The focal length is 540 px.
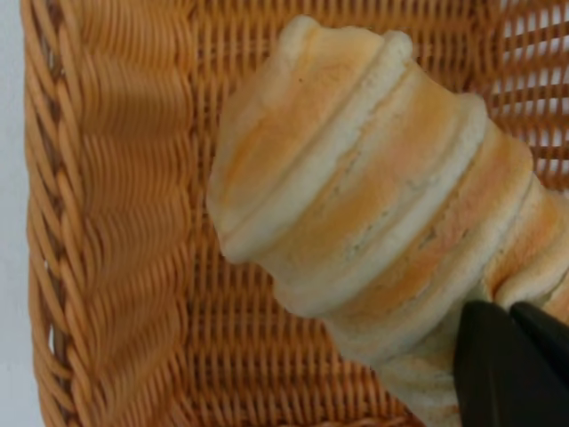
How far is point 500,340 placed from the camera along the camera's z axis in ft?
0.35

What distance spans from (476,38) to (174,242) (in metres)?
0.16

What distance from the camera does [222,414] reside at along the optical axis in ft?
0.83

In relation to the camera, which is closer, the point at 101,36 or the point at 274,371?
the point at 101,36

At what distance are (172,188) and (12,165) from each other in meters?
0.08

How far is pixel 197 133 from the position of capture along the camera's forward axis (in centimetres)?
24.0

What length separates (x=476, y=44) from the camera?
0.25 m

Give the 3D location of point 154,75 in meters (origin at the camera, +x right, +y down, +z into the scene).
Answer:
(-0.051, -0.055, 0.207)

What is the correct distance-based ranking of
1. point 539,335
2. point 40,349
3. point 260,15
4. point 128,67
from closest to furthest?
point 539,335 → point 40,349 → point 128,67 → point 260,15

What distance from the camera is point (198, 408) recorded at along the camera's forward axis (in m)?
0.25

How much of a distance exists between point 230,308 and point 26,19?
143mm

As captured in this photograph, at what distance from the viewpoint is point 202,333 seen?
0.25 meters

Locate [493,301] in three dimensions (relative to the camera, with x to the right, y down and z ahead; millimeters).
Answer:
(44, 18, 120)

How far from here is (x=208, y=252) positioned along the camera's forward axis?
24.5 cm

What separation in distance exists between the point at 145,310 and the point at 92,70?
9.5cm

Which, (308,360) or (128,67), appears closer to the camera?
(128,67)

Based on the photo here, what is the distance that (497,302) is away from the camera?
0.12m

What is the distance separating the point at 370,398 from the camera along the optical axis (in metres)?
0.26

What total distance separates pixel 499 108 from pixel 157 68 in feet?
0.49

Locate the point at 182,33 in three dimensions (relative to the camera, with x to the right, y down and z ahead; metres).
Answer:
(-0.045, -0.078, 0.229)

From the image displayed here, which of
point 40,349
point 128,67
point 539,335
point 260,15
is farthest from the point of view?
point 260,15

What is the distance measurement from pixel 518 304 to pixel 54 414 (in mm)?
133

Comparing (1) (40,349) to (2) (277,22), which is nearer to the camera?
(1) (40,349)
